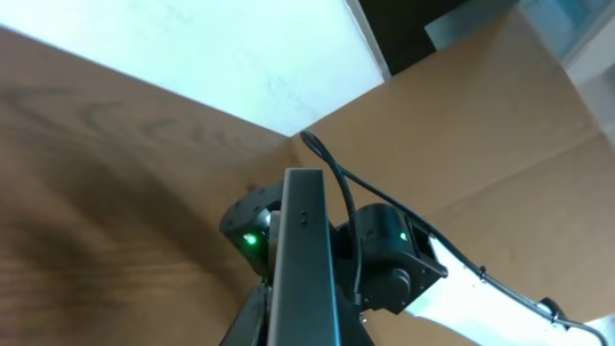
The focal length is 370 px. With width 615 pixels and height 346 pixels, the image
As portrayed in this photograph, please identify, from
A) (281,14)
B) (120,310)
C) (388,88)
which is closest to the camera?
(120,310)

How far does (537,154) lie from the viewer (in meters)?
0.96

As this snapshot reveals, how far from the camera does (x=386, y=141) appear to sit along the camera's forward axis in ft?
3.65

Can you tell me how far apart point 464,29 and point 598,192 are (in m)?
0.55

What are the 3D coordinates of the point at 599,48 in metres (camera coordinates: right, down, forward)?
(1.616, -0.688, 2.024)

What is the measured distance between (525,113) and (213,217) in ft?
2.76

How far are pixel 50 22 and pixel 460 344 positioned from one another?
1130 mm

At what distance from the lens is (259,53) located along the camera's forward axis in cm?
72.1

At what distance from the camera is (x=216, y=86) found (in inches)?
30.04

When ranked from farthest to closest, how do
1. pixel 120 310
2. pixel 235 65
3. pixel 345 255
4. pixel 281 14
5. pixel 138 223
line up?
pixel 235 65, pixel 281 14, pixel 138 223, pixel 120 310, pixel 345 255

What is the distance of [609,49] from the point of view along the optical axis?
6.940 ft

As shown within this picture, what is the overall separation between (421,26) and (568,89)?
1.365 feet

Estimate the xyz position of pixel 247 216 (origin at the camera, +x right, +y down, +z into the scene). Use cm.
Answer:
(-4.9, 3.5, 30.1)

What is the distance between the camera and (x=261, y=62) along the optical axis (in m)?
0.75

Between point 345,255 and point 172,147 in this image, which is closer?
point 345,255

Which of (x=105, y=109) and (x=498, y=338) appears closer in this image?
(x=498, y=338)

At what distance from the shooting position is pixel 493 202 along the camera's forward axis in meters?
0.99

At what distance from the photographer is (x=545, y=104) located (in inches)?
37.62

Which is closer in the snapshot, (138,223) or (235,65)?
(138,223)

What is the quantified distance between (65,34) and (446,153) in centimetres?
91.4

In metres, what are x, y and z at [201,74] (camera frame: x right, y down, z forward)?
(-0.200, -0.185, 0.700)

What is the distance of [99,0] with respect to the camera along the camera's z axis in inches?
18.10

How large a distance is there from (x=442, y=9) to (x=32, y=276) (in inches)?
40.80
